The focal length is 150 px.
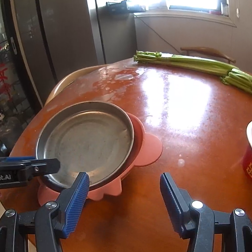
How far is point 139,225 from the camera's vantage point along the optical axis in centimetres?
13.6

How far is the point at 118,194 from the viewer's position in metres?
0.130

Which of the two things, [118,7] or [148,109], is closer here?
[148,109]

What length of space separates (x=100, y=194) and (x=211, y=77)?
0.495 meters

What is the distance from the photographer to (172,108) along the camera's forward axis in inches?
11.92

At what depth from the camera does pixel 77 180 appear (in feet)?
0.324

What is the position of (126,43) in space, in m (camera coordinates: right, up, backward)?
(0.007, 0.692, -1.130)

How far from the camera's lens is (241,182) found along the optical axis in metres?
0.152

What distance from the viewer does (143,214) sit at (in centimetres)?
14.7

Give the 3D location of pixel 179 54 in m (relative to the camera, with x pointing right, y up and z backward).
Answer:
(0.481, 0.666, -1.206)

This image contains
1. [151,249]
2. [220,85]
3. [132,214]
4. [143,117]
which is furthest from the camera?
[220,85]

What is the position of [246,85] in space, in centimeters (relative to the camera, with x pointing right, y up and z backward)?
(37.3, 13.4, -34.6)

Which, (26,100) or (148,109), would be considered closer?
(148,109)

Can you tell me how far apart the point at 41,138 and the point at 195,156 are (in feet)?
0.750

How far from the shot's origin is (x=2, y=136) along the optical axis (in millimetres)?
1020

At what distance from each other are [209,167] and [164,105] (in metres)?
0.170

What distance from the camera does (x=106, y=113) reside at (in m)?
0.227

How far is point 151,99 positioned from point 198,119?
4.68 inches

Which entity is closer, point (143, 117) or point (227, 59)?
point (143, 117)

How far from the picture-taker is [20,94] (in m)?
1.414

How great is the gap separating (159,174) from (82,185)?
0.386 ft

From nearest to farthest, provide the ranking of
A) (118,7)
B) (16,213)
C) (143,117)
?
(16,213) < (143,117) < (118,7)

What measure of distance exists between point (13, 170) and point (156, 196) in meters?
0.154
